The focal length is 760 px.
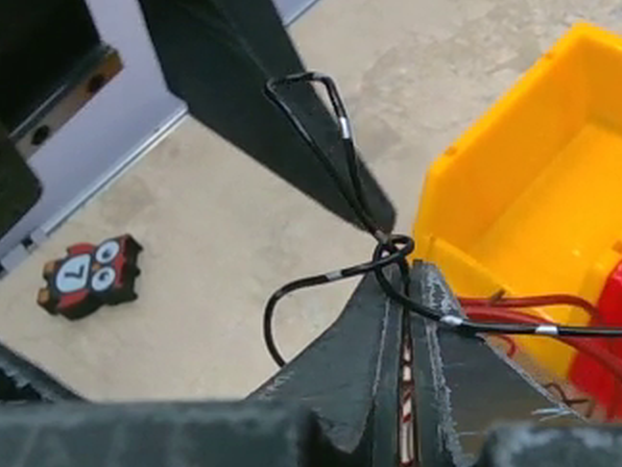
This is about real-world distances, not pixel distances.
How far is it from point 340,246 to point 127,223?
0.183 metres

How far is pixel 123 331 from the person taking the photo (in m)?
0.541

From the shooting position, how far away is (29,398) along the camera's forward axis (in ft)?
0.483

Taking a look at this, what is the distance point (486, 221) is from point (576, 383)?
0.130m

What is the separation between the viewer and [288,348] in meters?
0.484

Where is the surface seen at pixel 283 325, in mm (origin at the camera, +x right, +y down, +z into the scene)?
(-16, 58, 495)

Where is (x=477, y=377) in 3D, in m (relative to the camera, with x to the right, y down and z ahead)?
(0.019, 0.017, 0.087)

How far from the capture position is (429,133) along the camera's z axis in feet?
1.781

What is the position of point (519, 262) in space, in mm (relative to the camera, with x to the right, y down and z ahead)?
(128, 18, 453)

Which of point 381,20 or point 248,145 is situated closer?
point 248,145

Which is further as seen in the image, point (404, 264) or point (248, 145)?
point (248, 145)

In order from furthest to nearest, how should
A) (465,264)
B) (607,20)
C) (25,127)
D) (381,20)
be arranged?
(381,20)
(607,20)
(465,264)
(25,127)

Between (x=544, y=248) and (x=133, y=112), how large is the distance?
39.8 cm

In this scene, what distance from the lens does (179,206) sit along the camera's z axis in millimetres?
593

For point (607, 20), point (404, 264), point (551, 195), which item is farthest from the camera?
point (607, 20)

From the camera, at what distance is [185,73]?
0.628ft

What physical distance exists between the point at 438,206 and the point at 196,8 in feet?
0.931

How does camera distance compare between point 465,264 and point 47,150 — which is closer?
point 465,264

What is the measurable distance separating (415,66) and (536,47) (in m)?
0.096

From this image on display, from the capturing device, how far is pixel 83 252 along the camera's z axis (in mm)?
572

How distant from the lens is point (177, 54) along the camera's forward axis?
18.7cm

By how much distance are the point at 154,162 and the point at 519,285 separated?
0.326 m

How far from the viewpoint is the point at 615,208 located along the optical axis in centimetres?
44.8
